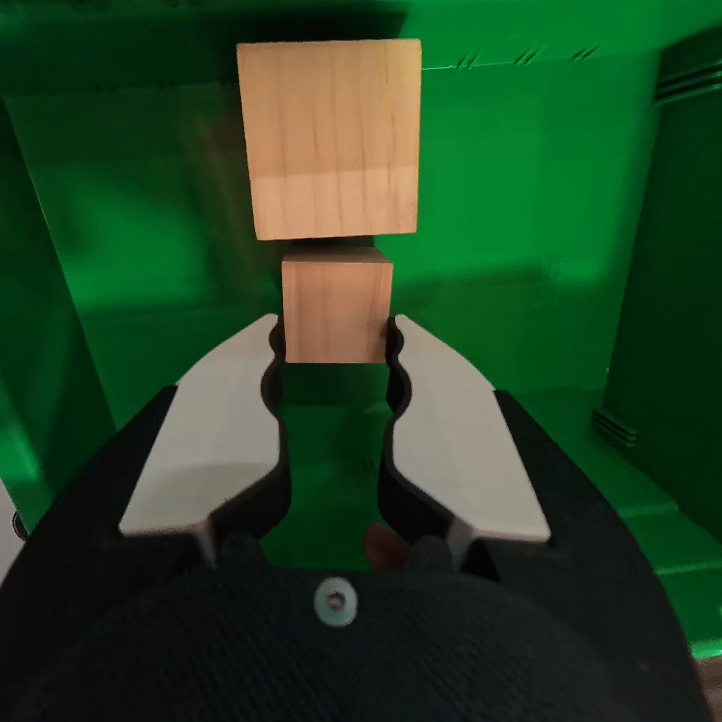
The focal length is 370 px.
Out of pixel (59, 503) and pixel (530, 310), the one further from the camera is pixel (530, 310).
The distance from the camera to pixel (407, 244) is 0.17 m.
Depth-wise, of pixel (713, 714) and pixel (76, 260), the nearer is pixel (76, 260).
